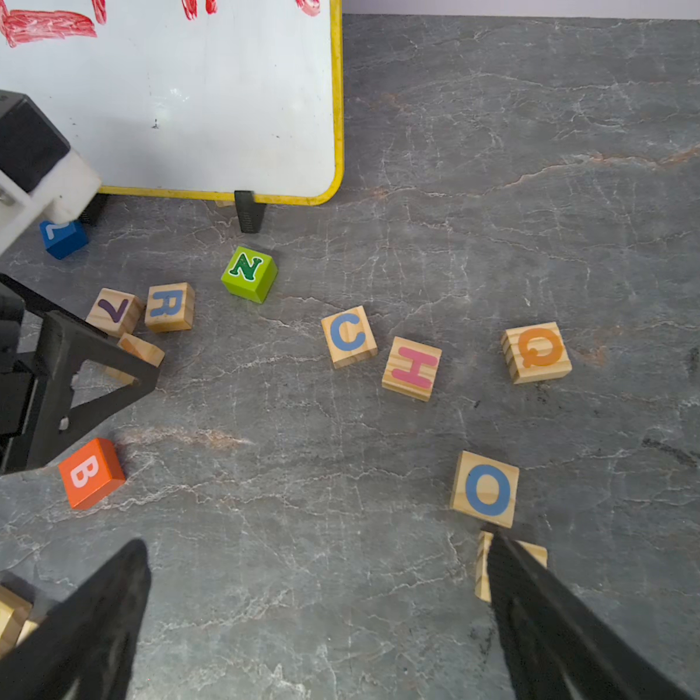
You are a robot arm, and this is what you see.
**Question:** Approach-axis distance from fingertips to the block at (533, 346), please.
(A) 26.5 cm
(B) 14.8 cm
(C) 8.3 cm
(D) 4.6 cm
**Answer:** (B) 14.8 cm

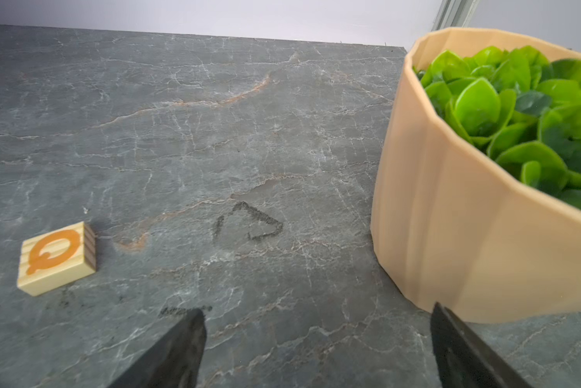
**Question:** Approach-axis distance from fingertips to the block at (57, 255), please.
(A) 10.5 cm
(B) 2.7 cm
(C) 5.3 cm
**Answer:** (C) 5.3 cm

